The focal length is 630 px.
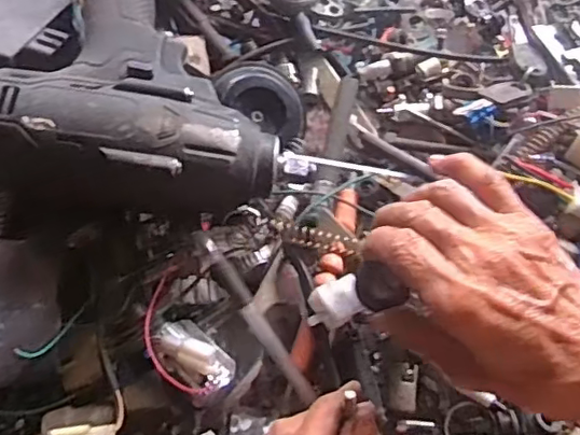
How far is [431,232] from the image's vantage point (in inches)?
11.47

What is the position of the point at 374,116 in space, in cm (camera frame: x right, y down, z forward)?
(5.8, -6.9, 42.7)

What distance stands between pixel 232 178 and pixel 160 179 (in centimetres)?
3.8

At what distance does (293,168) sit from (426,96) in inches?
4.70

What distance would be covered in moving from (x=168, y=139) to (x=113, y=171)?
0.106 feet

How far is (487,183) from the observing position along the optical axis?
12.05 inches

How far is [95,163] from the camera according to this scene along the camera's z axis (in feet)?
1.077

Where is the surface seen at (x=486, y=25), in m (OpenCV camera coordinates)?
(0.141, -0.138, 0.439)

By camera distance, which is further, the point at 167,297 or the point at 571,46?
the point at 571,46

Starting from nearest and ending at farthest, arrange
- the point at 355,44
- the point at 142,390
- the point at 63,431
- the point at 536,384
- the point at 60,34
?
1. the point at 536,384
2. the point at 63,431
3. the point at 142,390
4. the point at 60,34
5. the point at 355,44

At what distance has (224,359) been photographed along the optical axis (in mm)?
356

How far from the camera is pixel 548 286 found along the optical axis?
0.898 ft

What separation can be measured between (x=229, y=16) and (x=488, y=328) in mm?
303

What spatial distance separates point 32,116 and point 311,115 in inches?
7.02

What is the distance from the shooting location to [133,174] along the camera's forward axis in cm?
33.0

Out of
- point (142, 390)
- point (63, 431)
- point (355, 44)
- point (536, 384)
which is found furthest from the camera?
point (355, 44)

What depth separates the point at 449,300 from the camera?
26.7 centimetres

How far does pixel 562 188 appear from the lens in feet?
1.240

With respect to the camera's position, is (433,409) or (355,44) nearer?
(433,409)

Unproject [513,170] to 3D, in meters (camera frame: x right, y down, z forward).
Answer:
(0.138, -0.029, 0.381)

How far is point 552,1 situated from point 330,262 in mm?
255

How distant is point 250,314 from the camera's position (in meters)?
0.360

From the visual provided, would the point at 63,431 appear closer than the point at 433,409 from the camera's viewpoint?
Yes
